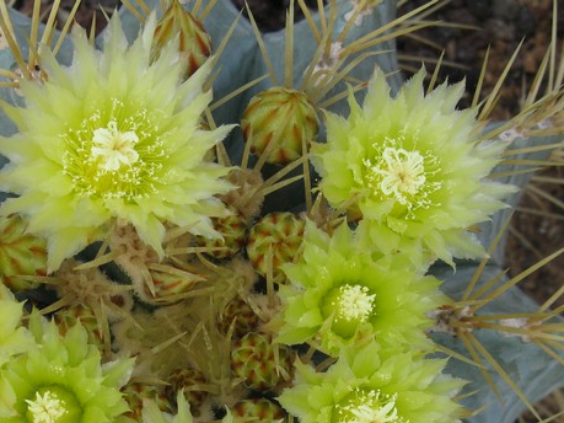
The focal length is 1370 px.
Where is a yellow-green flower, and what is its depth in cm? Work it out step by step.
Pixel: (112, 145)
Endpoints: (1, 212), (208, 91)
Span in pixels = √((208 − 1)² + (212 − 91)²) = 240 px
Real span ≈ 4.6 cm
Distance from the camera = focal length × real span ÷ span in pixels = 1370 × 4.6 ÷ 240 = 26.3 cm
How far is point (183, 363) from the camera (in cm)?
31.2
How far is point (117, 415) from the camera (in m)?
0.27
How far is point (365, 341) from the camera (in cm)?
26.4
